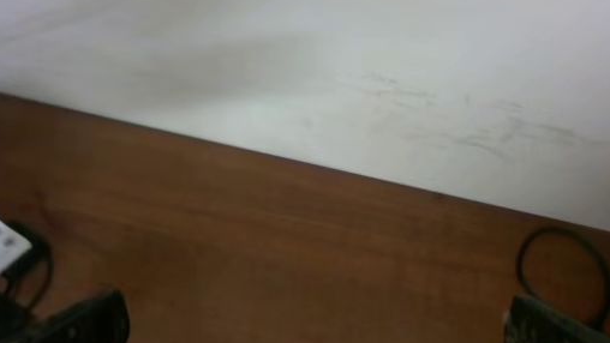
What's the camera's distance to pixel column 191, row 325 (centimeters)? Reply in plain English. In this image, the depth of pixel column 191, row 325 is roughly 47.2 cm.
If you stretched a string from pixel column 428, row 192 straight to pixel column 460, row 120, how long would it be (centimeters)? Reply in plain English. The direct distance between pixel column 428, row 192 and pixel column 460, row 120 works out to 17.4 cm.
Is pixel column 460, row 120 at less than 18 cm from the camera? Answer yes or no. No
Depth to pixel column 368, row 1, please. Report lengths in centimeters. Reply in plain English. From the lens, pixel column 368, row 1 is about 32.0 cm away.
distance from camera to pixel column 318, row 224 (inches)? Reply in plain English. The distance from the camera to pixel column 318, row 224 is 21.3 in.
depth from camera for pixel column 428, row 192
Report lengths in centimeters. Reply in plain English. Pixel column 428, row 192 sits 57.3 cm from the camera.
